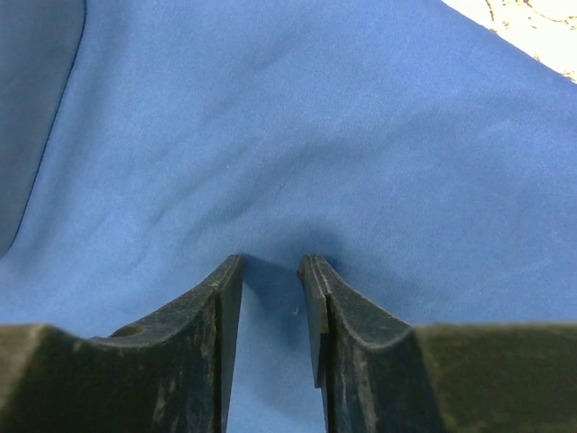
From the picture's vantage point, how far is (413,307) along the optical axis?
0.147 m

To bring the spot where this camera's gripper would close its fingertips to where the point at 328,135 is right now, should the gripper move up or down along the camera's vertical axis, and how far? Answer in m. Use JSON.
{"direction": "up", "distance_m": 0.050}

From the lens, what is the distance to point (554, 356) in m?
0.033

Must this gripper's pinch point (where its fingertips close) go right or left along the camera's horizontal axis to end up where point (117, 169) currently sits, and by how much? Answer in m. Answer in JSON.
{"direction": "left", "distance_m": 0.065}

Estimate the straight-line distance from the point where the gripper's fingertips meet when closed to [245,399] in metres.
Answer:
0.071

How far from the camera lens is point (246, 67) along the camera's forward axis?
0.434ft

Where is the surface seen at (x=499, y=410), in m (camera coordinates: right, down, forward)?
(0.018, 0.016, 0.030)

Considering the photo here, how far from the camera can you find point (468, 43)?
0.409 feet

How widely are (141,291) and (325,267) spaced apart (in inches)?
3.45

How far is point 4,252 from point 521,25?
0.233m

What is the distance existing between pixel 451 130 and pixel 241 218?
8.8 centimetres

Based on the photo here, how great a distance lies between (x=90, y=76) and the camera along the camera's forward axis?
139mm

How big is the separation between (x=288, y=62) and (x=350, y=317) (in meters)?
0.095

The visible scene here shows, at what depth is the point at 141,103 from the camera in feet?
0.456

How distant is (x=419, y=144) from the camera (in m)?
0.133

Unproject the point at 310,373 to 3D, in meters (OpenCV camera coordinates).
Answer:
(0.009, 0.070, 0.159)

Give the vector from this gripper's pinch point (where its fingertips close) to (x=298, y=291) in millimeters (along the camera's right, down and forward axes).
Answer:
(10, 13, 2)

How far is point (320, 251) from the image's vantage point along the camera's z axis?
14.6 cm

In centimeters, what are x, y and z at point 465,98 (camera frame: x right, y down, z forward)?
(6.4, -4.4, 12.9)

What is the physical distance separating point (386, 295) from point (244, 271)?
0.060 m

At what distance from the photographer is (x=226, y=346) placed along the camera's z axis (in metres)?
0.104

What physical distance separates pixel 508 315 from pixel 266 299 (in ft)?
0.329

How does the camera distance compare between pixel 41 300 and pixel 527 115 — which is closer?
pixel 527 115

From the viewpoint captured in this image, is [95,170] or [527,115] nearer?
[527,115]
